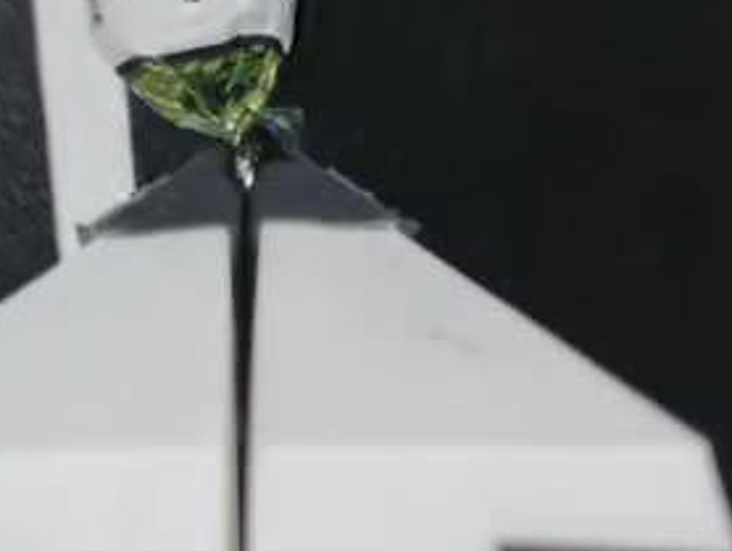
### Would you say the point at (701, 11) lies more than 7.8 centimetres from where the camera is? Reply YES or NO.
YES

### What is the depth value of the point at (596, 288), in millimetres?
200 millimetres

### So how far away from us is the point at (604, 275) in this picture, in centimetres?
20.0 centimetres

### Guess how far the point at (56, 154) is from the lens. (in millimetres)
189 millimetres

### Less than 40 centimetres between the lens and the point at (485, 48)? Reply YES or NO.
YES

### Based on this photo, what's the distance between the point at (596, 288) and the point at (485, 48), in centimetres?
3.1 centimetres

